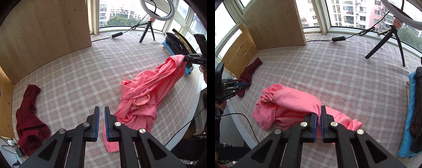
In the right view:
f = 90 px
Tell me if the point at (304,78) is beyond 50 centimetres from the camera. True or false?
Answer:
False
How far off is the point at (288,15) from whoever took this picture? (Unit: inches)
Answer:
12.0 inches, roughly.
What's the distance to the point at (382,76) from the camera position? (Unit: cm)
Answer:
The depth is 24.6 centimetres.
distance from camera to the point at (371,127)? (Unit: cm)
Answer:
18.7 centimetres, roughly.
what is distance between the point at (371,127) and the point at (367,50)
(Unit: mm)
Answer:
Looks like 311 millimetres.
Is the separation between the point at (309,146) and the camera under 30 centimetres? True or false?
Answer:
True
